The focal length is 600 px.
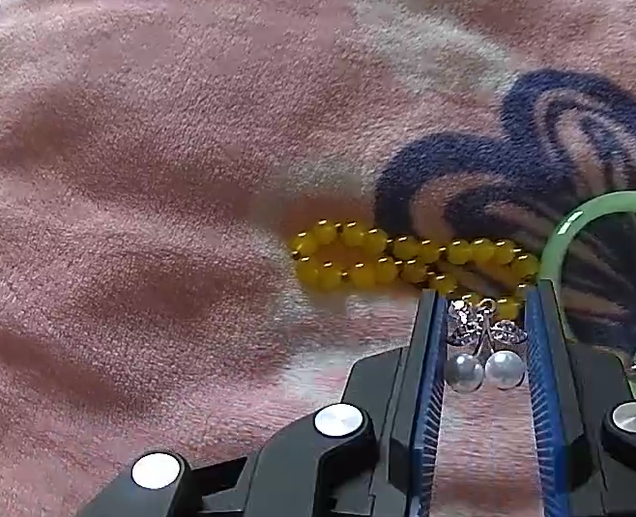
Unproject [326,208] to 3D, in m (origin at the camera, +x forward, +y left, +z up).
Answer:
(0.192, -0.003, 0.016)

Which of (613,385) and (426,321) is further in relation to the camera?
(426,321)

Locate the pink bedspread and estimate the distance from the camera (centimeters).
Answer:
(195, 83), 20.4 centimeters

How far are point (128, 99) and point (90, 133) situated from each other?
0.019 m

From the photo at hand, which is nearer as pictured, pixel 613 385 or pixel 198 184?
pixel 613 385

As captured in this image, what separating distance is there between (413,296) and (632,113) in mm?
111

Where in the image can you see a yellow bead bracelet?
(408, 262)

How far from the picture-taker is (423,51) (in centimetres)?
20.9

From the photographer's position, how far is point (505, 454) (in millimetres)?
160

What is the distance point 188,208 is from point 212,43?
0.216 ft

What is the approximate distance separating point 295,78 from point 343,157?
0.035 metres

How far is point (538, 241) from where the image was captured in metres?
0.187

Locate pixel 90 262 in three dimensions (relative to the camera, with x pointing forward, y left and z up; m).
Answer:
(0.182, 0.074, -0.003)

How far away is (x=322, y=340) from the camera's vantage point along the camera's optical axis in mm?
177

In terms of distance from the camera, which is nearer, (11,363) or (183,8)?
(11,363)

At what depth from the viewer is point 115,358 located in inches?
6.83

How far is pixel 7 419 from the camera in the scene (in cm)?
16.5

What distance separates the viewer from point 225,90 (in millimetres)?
203

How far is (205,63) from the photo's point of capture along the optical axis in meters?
0.208
